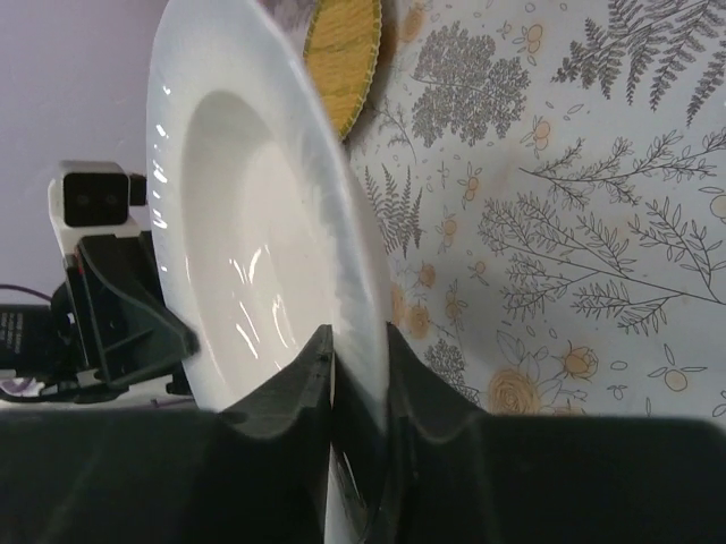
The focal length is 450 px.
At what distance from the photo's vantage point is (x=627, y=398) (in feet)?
0.701

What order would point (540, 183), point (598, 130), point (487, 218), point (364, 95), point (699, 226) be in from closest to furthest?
point (699, 226)
point (598, 130)
point (540, 183)
point (487, 218)
point (364, 95)

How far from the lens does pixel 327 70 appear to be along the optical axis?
49.0 cm

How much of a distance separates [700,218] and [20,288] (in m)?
0.841

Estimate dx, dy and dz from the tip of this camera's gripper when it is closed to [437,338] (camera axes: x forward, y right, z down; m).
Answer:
(0.190, 0.057, 0.027)

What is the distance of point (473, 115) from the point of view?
30.7 centimetres

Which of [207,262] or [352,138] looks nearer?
[207,262]

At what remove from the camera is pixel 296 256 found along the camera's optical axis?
207mm

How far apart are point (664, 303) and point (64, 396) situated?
0.458m

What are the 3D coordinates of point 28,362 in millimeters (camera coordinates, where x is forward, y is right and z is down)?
(319, -242, 62)

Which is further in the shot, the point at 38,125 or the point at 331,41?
the point at 38,125

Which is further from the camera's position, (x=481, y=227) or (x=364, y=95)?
(x=364, y=95)

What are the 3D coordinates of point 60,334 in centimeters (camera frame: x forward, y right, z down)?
(33.2, -22.8, 4.4)

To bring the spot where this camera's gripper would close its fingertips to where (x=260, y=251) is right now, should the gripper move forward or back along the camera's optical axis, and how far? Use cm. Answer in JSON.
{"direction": "forward", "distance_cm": 8.1}

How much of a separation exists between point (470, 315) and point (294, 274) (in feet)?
0.478

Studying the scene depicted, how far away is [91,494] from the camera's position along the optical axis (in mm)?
31

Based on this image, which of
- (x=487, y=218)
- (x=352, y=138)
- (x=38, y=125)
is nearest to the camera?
(x=487, y=218)

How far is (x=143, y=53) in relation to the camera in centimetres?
66.1

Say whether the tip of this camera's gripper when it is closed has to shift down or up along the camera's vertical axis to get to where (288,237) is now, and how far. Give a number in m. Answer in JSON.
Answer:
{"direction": "up", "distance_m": 0.038}

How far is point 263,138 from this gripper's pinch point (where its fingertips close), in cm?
9.6

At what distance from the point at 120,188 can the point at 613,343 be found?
1.058 feet

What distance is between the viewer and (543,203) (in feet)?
0.842

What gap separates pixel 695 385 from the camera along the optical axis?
0.189m

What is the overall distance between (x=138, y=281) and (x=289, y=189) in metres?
0.144

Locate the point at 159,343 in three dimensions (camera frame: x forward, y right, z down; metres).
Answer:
(0.254, -0.117, 0.038)

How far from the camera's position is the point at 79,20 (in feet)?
2.015

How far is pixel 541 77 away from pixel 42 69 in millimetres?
678
